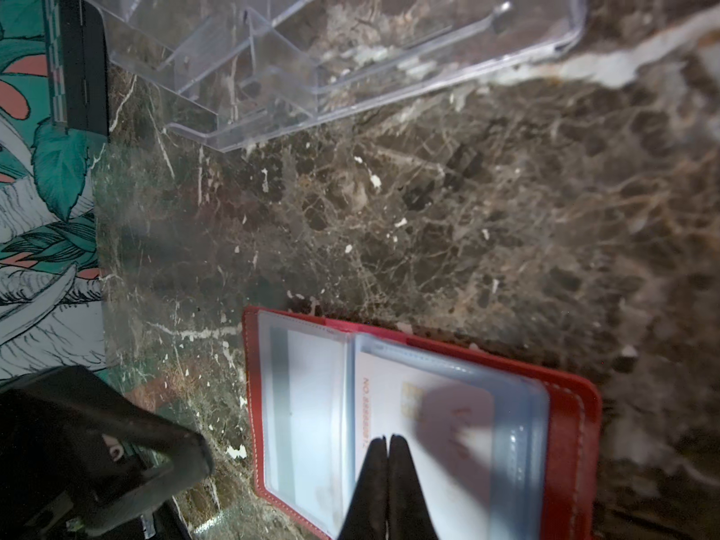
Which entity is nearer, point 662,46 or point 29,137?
point 662,46

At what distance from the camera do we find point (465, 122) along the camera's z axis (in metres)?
0.09

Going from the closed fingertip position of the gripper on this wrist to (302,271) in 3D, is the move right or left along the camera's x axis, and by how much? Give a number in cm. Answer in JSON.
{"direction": "left", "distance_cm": 3.7}

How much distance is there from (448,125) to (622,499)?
10.8 cm

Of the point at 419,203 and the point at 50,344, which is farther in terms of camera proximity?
the point at 50,344

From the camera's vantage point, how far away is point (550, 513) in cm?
7.6

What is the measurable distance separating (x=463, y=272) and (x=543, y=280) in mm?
24

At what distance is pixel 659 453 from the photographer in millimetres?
64

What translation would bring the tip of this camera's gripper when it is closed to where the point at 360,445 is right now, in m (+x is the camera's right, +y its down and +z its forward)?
(-0.008, 0.012, 0.025)

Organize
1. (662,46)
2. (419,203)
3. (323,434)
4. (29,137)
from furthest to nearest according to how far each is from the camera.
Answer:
(29,137) → (323,434) → (419,203) → (662,46)

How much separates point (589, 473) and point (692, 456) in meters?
0.02

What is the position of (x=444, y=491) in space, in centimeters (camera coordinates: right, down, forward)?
(2.7, 6.6, 9.3)

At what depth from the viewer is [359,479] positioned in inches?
2.90

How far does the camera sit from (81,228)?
547mm

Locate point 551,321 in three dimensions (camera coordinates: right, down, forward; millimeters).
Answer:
(53, 13, 79)

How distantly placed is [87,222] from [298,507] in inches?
24.14

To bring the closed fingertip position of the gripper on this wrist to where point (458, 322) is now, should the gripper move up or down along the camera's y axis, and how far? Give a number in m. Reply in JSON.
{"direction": "up", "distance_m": 0.037}

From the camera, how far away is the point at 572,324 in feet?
0.25

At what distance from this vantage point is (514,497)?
80 millimetres

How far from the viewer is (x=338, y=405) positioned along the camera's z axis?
0.13m

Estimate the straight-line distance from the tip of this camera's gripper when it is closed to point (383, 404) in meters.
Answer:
0.02

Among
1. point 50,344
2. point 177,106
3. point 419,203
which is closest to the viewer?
point 419,203

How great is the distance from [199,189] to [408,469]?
9.05 inches

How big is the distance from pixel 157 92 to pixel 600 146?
33.4 centimetres

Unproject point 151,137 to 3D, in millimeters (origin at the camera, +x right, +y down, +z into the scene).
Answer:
(-192, -115, 301)

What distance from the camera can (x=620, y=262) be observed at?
0.223ft

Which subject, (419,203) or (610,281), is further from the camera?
(419,203)
